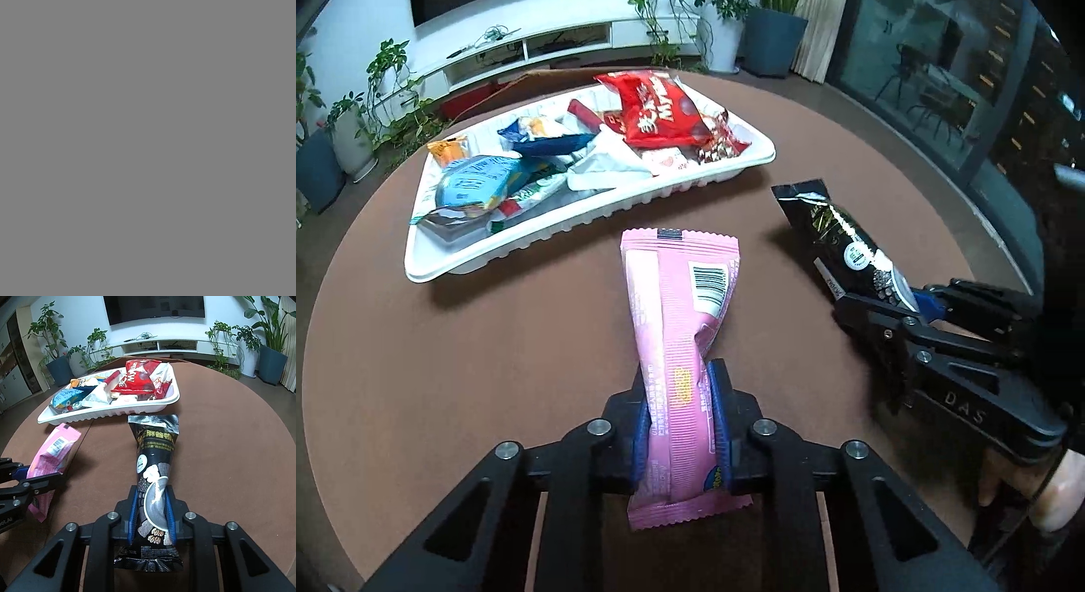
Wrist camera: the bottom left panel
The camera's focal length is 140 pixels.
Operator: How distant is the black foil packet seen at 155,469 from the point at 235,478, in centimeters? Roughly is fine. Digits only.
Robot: 8
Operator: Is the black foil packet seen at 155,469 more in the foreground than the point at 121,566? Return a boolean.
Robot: False
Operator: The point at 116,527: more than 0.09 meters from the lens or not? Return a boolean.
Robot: False
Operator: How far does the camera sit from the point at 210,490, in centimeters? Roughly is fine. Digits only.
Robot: 11
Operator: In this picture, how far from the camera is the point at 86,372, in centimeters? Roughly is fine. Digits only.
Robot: 173
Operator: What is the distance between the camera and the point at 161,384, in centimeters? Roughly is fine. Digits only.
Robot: 20
